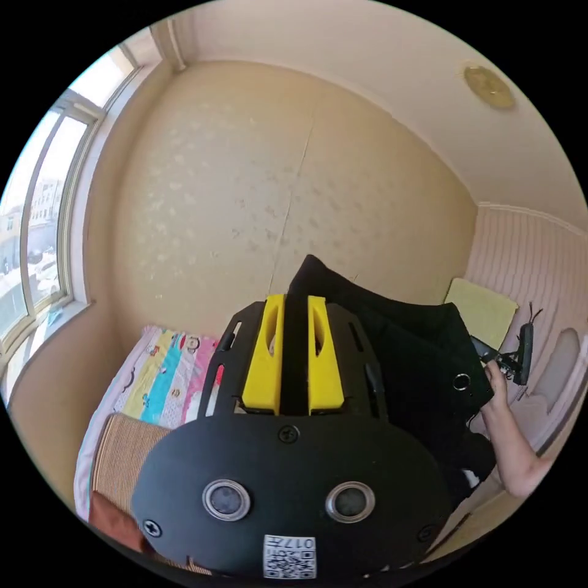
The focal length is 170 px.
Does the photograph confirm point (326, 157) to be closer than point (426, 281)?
Yes

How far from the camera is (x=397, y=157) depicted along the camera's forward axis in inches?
42.22

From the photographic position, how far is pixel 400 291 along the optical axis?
1.620 metres

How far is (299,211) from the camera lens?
1122mm

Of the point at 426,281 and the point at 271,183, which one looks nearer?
the point at 271,183

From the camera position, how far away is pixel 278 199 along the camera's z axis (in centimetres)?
106.3

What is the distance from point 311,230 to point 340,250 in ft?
0.932

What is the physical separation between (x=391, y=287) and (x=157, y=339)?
2107mm

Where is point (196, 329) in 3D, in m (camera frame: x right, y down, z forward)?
(-0.826, 0.239, 1.257)

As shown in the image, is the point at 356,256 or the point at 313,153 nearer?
the point at 313,153

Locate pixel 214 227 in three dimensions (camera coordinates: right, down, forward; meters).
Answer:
(-0.570, -0.490, 1.038)

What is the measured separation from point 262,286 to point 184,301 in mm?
629

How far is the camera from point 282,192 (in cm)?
104.6

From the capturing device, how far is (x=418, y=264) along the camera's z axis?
5.059 ft

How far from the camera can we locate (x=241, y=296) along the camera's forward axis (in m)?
1.252

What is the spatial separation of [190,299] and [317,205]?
3.830 ft

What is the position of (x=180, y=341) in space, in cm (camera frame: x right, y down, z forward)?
(-89.6, 31.9, 112.9)

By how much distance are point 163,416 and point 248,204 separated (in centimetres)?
136.9

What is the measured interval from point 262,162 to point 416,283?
1846 millimetres

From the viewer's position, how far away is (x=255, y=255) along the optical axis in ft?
3.838

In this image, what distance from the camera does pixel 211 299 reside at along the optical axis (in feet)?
3.963
